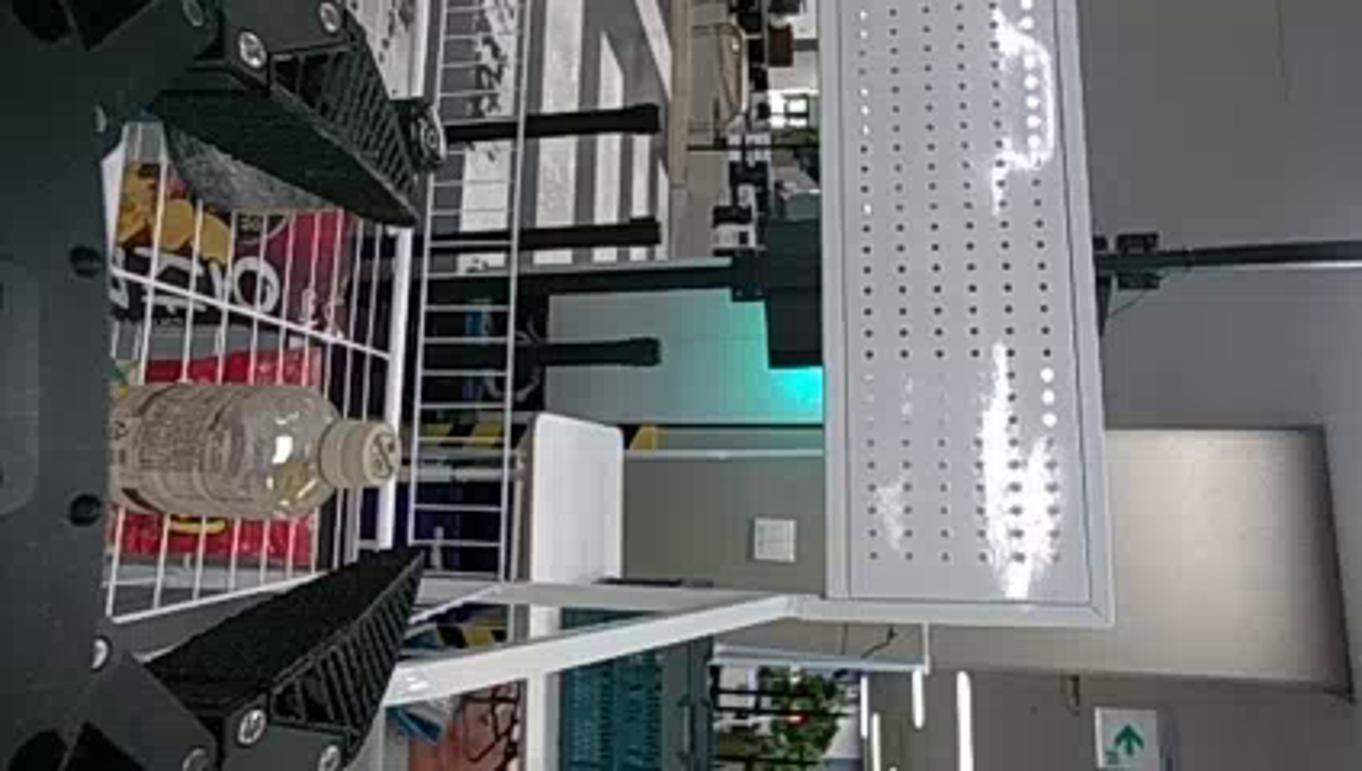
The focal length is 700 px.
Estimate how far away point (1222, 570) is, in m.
1.91
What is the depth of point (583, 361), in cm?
179.1
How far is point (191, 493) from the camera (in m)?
0.29
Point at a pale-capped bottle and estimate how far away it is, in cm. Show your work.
Pixel: (226, 451)
Opposite edges: (255, 387), (255, 518)
Size in pixels = 518 - 387 = 131 px
Actual size: about 5.8 cm
Distance from the camera = focal length * actual size / size in pixels = 700 * 5.8 / 131 = 31.0 cm
